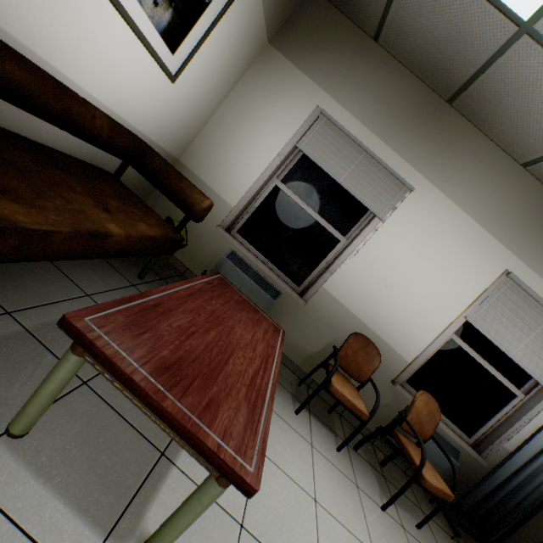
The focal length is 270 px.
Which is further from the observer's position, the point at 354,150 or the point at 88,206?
the point at 354,150

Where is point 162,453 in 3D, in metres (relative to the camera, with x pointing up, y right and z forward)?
(-0.86, -0.52, 1.29)

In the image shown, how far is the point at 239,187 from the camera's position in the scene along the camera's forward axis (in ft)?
10.3

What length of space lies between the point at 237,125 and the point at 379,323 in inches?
109

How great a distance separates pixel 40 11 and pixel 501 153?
12.7 feet

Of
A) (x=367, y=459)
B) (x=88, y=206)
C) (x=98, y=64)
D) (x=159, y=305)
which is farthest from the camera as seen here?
(x=367, y=459)

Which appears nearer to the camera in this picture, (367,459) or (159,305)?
(159,305)

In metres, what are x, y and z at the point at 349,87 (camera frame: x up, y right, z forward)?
(1.98, 0.85, 2.93)

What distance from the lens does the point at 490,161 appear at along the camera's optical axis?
2.86m

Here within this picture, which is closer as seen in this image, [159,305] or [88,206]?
[159,305]

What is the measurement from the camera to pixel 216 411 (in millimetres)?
953

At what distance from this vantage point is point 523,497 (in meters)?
2.78

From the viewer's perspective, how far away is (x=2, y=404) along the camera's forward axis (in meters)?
1.00

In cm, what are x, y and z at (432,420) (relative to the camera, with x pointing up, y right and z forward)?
(-149, 161, 272)

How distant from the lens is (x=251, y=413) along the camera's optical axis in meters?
1.09

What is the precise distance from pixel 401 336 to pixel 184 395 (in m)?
2.84

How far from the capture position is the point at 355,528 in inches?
71.7

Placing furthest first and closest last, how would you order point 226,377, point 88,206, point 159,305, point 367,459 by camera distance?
point 367,459 → point 88,206 → point 159,305 → point 226,377

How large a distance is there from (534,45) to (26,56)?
3202 millimetres

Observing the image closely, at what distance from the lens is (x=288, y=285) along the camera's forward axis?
10.8 ft

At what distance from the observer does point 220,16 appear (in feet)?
7.18

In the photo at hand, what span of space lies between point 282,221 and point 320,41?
195 cm

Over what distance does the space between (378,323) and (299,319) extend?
91 centimetres
